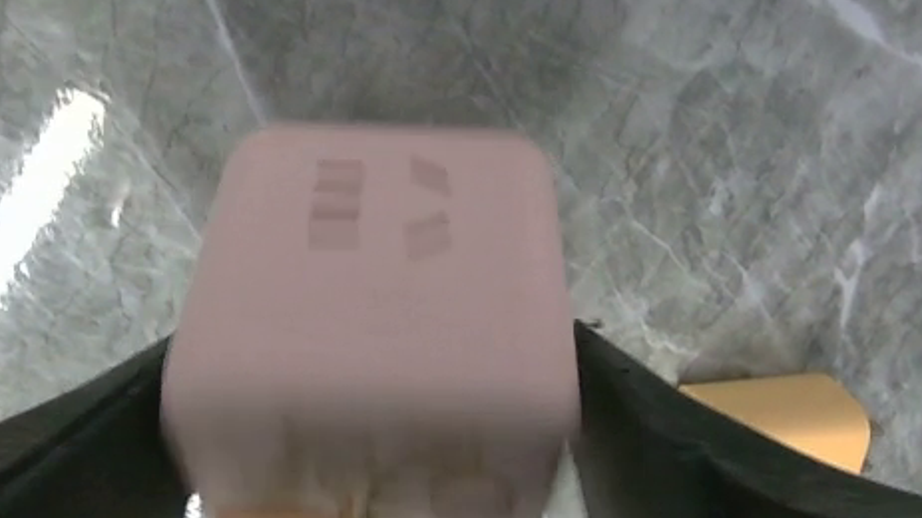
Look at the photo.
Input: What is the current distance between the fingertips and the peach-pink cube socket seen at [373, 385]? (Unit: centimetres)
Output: 4.2
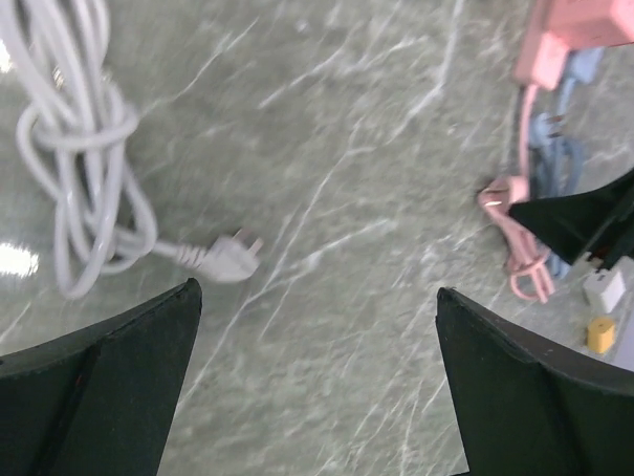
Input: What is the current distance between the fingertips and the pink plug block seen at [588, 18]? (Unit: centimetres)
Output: 38.3
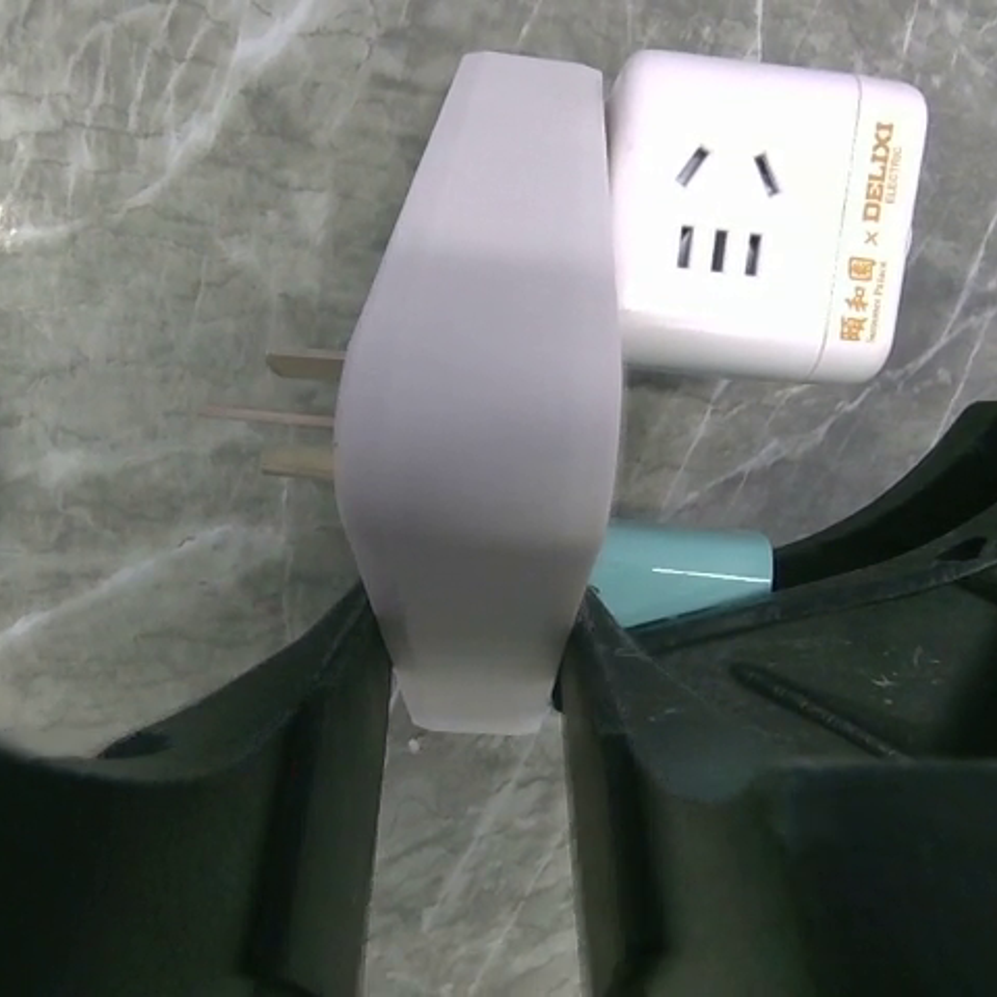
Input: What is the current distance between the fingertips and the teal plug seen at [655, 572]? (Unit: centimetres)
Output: 3.8
